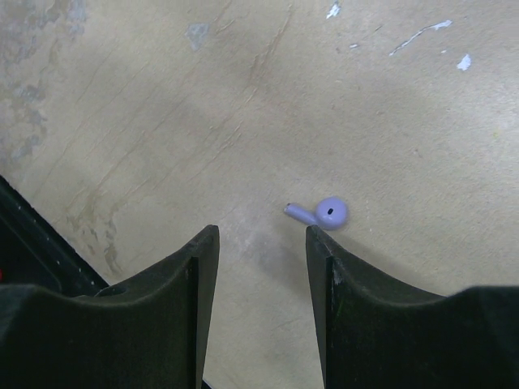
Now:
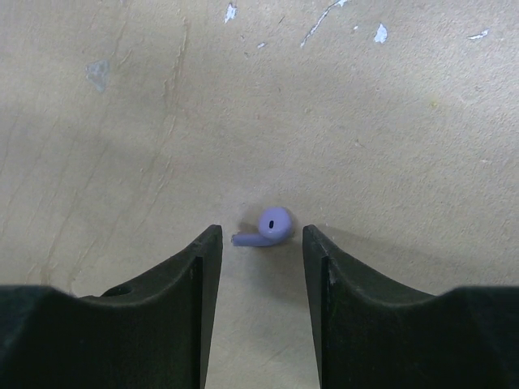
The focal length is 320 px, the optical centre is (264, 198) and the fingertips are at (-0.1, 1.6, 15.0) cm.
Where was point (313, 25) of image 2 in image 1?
[405, 40]
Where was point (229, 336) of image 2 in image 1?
[248, 296]
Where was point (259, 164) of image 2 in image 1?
[322, 148]
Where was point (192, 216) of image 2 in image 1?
[246, 180]
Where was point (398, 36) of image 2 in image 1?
[480, 68]
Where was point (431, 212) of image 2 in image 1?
[466, 229]
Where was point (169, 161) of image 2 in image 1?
[238, 126]
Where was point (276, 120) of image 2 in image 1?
[348, 114]
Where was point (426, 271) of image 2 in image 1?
[448, 280]
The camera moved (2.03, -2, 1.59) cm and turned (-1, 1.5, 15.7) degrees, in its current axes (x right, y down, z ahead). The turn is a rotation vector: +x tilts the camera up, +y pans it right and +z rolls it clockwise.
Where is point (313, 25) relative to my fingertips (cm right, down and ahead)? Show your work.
Same point in image 1: (405, 40)
Lens distortion: small
Without the rotation = (405, 40) rotated by (1, -1.5, -15.7) degrees = (348, 3)
Shift in x = 348 − 313 = 35 px
Pixels from centre = 348 − 264 = 84 px
Depth = (focal length × move right − pixels from centre × move ahead) ÷ shift = (320 × 2.03 − 84 × 1.59) ÷ 35 = (649.6 − 133.56) ÷ 35 = 516.04 ÷ 35 = 14.7 cm
Right of the camera ≈ 2.3 cm
Down from the camera ≈ -8.1 cm
Offset = (right, down, depth) − fingertips = (2.3, -8.1, 14.7) − (-0.1, 1.6, 15.0) = (2.4, -9.7, -0.3) cm
Would the fingertips close on that exact spot? no
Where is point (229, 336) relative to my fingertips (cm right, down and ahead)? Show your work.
Same point in image 1: (248, 296)
Lens distortion: small
Without the rotation = (248, 296) rotated by (1, -1.5, -15.7) degrees = (266, 292)
Shift in y = 292 − 336 = -44 px
Pixels from centre = 292 − 198 = 94 px
Depth = (focal length × move down − pixels from centre × move ahead) ÷ shift = (320 × (-2) − 94 × 1.59) ÷ (-44) = (-640 − 149.46) ÷ (-44) = -789.46 ÷ (-44) = 17.9 cm
Right of the camera = (x − centre x) × depth ÷ focal length = (229 − 264) × 17.9 ÷ 320 = -2.0 cm
Down from the camera = (y − centre y) × depth ÷ focal length = (336 − 198) × 17.9 ÷ 320 = 7.7 cm
Offset = (right, down, depth) − fingertips = (-2.0, 7.7, 17.9) − (-0.1, 1.6, 15.0) = (-1.9, 6.1, 2.9) cm
Would the fingertips close on that exact spot? no
